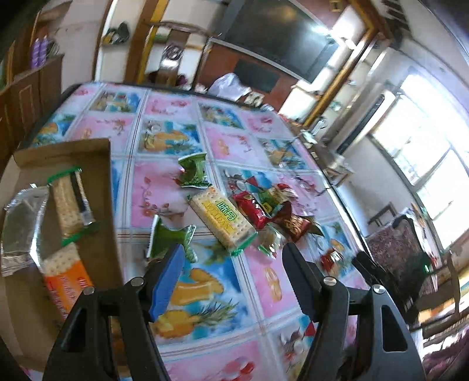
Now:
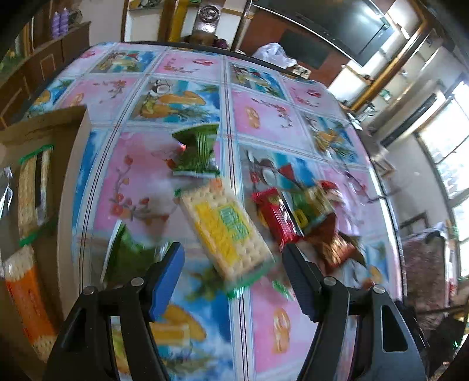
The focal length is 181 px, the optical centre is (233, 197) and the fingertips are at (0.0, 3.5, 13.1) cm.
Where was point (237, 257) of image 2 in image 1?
[233, 229]
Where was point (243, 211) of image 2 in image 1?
[231, 204]
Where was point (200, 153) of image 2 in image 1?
[199, 172]
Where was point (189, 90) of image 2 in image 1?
[175, 129]
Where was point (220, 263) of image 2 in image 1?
[224, 234]
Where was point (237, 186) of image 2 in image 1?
[222, 192]
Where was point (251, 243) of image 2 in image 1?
[239, 222]
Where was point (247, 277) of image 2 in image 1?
[241, 243]
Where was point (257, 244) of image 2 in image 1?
[243, 222]
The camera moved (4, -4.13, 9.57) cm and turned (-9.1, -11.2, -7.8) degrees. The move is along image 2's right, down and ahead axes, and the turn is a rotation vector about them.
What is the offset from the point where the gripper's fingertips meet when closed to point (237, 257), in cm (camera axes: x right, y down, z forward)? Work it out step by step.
Match in image 1: (233, 229)
Lens distortion: small
With the camera's turn undone = (233, 229) rotated by (9.1, 11.2, 7.8) degrees = (266, 202)
Disparity in y = 202 - 257 = -55 px
Pixels from centre = 202 - 197 = 5 px
Depth = (focal length · move down - pixels from centre · move ahead) / disparity = (181 · (-4.13) - 5 · 9.57) / (-55) = (-747.53 - 47.85) / (-55) = -795.38 / (-55) = 14.5 cm
Right of the camera ≈ 0.3 cm
Down from the camera ≈ 5.0 cm
Offset = (right, down, depth) - fingertips = (0.3, 5.0, 14.5) - (0.0, 3.5, 13.1) = (0.3, 1.5, 1.4) cm
Would closing now pinch that exact spot? no
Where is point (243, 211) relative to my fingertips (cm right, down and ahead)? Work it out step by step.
Match in image 1: (231, 204)
Lens distortion: small
With the camera's turn undone = (231, 204) rotated by (9.1, 11.2, 7.8) degrees = (268, 177)
Disparity in y = 177 - 211 = -34 px
Pixels from centre = 177 - 197 = -20 px
Depth = (focal length · move down - pixels from centre · move ahead) / disparity = (181 · (-4.13) - (-20) · 9.57) / (-34) = (-747.53 - (-191.4)) / (-34) = -556.13 / (-34) = 16.4 cm
Right of the camera = (x - centre x) · depth / focal length = (243 - 233) · 16.4 / 181 = 0.9 cm
Down from the camera = (y - centre y) · depth / focal length = (211 - 197) · 16.4 / 181 = 1.3 cm
Offset = (right, down, depth) - fingertips = (0.9, 1.3, 16.4) - (0.0, 3.5, 13.1) = (0.9, -2.2, 3.3) cm
Would closing now pinch that exact spot? no
